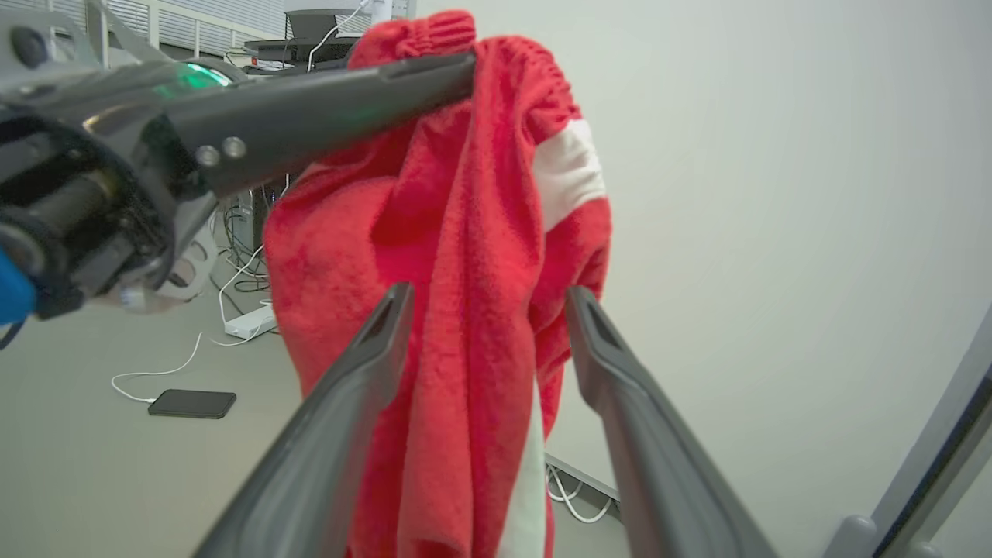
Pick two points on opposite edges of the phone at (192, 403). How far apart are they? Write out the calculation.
Actual size ≈ 17.0 cm
Endpoints: (154, 401), (230, 406)
Size in pixels = √((230 − 154)² + (406 − 401)²) = 76 px
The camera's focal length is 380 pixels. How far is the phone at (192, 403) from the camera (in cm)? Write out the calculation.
Depth = focal length × actual size / size in pixels = 380 × 17.0 / 76 = 85.0 cm
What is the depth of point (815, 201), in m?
0.492
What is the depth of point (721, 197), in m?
0.548
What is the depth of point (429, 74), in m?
0.092
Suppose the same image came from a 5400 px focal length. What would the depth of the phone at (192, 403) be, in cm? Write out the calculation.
Depth = focal length × actual size / size in pixels = 5400 × 17.0 / 76 = 1207.9 cm
